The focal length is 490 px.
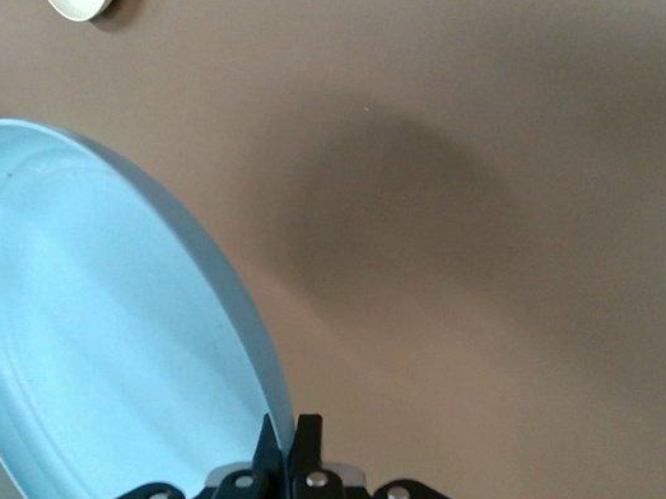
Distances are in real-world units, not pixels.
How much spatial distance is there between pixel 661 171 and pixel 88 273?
313mm

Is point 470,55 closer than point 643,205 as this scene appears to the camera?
No

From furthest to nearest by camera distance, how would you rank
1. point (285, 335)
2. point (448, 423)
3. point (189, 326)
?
point (285, 335) → point (448, 423) → point (189, 326)

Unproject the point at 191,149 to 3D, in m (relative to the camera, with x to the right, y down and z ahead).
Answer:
(-0.160, -0.113, 0.556)

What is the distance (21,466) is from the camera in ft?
0.696

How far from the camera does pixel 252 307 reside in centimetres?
13.8

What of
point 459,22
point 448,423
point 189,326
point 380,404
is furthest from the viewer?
point 380,404

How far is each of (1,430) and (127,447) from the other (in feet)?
0.194

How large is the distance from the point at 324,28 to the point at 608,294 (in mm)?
297

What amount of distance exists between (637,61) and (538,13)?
6.6 cm

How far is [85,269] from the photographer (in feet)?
0.605

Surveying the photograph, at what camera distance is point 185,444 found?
199 millimetres

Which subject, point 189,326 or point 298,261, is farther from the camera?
point 298,261

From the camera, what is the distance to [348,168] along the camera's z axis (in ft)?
1.415

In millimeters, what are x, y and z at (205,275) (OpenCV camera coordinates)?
(-33, 7, 126)

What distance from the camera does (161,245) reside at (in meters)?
0.158

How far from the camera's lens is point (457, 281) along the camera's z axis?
0.396 meters

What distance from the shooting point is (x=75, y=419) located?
0.217m

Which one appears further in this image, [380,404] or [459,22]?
[380,404]

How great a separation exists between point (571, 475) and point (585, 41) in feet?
1.034

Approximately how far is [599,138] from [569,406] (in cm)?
19.6

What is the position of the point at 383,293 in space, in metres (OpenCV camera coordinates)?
(0.046, 0.040, 0.444)

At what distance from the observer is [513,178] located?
34.8 cm
